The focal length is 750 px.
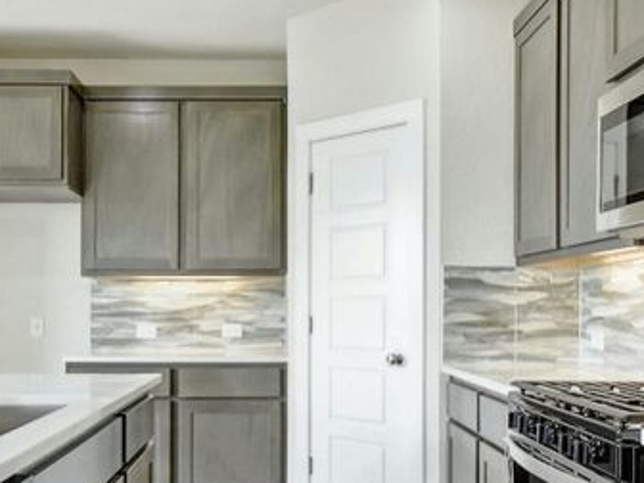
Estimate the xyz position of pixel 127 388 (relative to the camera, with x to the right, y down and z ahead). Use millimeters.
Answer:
(-604, 457, 2279)

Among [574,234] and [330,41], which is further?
[330,41]

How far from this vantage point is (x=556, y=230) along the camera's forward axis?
2.65 m

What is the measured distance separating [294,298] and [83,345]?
5.00ft

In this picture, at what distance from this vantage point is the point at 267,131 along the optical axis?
13.9ft

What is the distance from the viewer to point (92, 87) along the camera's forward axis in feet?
14.6

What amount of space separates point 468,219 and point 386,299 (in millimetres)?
516

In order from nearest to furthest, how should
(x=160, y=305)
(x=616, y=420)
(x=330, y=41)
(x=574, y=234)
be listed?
1. (x=616, y=420)
2. (x=574, y=234)
3. (x=330, y=41)
4. (x=160, y=305)

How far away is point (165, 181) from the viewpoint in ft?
13.9

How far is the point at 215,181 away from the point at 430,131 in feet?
4.56

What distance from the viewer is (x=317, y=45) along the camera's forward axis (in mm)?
3856

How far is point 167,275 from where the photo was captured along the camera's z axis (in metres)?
4.30

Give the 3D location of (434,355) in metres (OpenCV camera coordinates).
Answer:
(0.48, 0.50, 3.24)

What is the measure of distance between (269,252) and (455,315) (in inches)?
51.6

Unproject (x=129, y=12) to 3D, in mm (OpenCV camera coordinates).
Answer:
(-1001, -1171, 3931)

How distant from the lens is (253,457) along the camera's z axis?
3.95m

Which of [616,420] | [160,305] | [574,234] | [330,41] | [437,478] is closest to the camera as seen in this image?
[616,420]

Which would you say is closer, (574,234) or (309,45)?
(574,234)

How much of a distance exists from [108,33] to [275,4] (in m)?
1.04

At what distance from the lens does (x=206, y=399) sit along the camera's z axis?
3987mm

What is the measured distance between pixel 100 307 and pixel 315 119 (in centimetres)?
179

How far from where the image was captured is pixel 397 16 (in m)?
3.55
